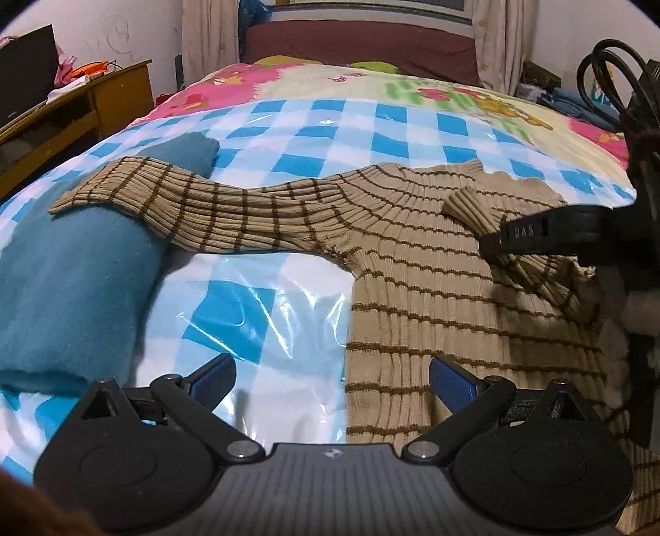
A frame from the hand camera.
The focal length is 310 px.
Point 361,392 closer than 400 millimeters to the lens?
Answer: Yes
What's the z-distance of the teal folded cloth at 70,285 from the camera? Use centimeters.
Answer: 15.5 centimeters
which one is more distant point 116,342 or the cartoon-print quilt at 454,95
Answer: The cartoon-print quilt at 454,95
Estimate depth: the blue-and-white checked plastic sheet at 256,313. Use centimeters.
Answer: 20.6 centimeters
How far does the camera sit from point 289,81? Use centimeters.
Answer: 70.3 centimeters
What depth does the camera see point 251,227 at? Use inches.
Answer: 9.4 inches
